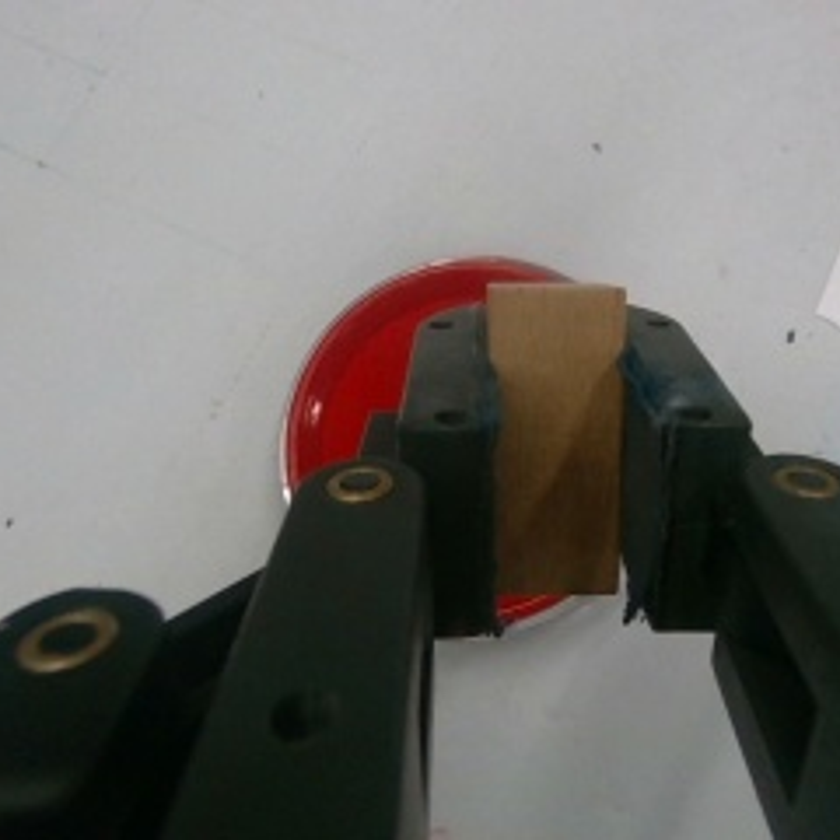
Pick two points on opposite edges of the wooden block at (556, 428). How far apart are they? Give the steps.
True size ≈ 4.0 cm
Edge pixels: (556, 285), (556, 593)
Size in the image = 593 - 285 = 308 px
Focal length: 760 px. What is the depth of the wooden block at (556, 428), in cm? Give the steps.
Depth = focal length * true size / size in the image = 760 * 4.0 / 308 = 9.9 cm
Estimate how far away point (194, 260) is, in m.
0.188
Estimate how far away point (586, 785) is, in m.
0.150
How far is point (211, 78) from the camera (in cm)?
20.0
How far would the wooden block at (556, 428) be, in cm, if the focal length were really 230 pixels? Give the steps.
Depth = focal length * true size / size in the image = 230 * 4.0 / 308 = 3.0 cm
